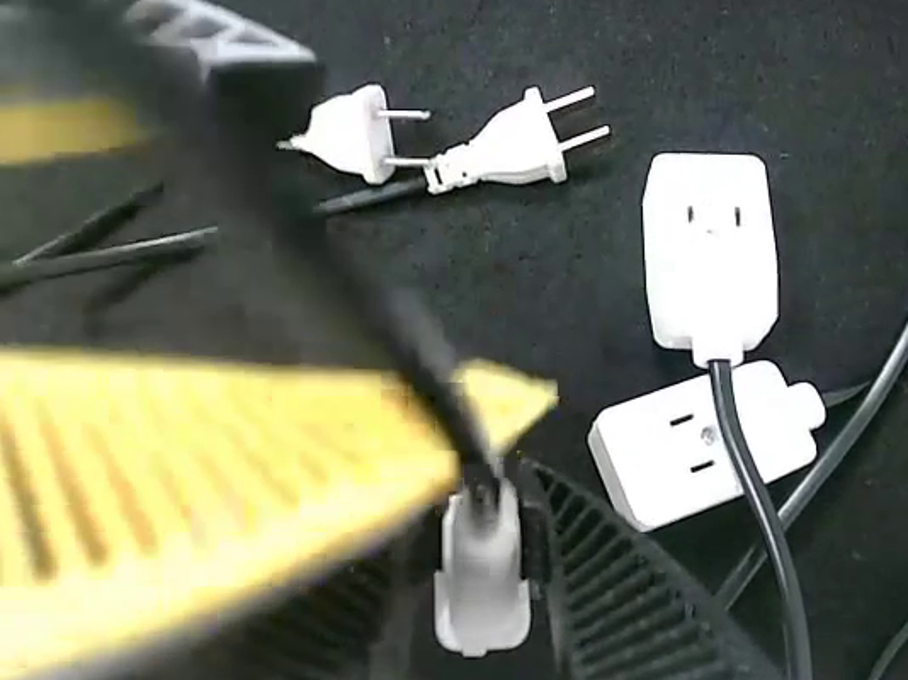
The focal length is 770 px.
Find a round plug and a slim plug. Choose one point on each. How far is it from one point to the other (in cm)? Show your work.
Round plug: at (352, 133), depth ~ 21.2 cm
Slim plug: at (505, 150), depth ~ 21.5 cm
Difference in the image plane ~ 4.2 cm
Depth difference = 21.5 - 21.2 = 0.3 cm
Total distance = sqrt(difference in the image plane**2 + depth difference**2) = sqrt(4.2**2 + 0.3**2) = 4.2 cm
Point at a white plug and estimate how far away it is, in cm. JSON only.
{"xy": [475, 583], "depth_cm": 11.9}
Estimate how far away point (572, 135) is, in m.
0.226
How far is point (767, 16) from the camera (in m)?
0.232
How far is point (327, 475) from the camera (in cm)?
6.3
